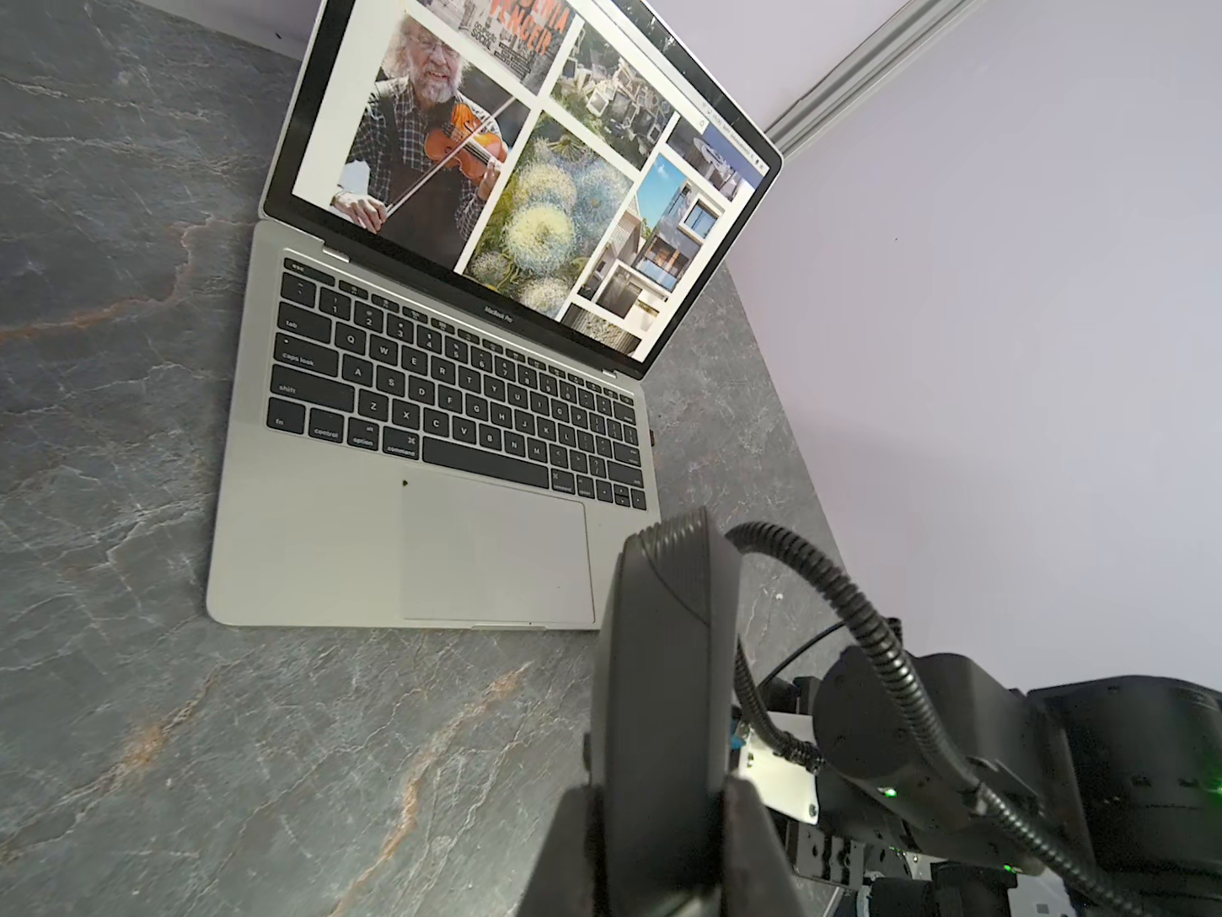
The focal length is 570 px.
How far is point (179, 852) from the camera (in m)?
0.224
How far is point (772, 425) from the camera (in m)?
0.725
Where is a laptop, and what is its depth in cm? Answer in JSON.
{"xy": [522, 173], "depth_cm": 36.5}
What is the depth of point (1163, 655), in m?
0.607
